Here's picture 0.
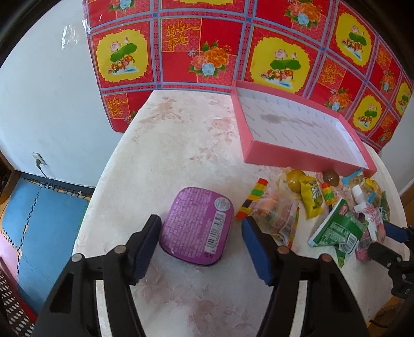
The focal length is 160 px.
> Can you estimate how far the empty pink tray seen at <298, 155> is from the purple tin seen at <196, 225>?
130 mm.
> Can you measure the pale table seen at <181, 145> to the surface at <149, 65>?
190 mm.
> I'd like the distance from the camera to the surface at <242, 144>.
177 mm.
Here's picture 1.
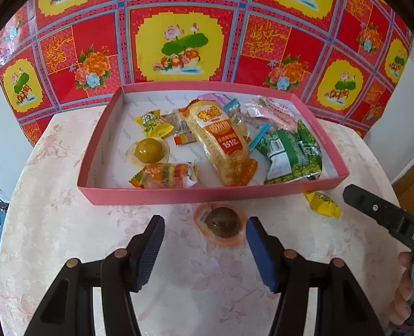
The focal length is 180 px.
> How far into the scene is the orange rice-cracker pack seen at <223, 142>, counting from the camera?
157 mm.
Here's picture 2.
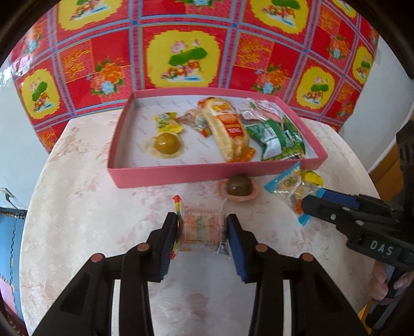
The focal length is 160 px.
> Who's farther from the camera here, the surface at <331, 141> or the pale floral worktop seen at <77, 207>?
The surface at <331, 141>.
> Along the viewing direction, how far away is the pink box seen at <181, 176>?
149 mm.
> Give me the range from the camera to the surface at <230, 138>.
174 mm.
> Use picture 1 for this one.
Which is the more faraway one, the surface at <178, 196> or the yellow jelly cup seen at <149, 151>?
The yellow jelly cup seen at <149, 151>.
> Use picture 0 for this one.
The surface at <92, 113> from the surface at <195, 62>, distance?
297 mm.
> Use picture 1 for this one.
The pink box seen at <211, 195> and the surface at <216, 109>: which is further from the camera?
The surface at <216, 109>.
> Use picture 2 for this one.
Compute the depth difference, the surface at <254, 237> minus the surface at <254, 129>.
-108 mm.
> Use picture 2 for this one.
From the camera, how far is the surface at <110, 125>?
212 mm.
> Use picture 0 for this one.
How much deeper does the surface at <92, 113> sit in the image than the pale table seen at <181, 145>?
146 mm.
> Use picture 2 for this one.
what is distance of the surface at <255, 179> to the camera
172 mm.
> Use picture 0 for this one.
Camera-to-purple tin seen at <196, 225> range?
109 mm.
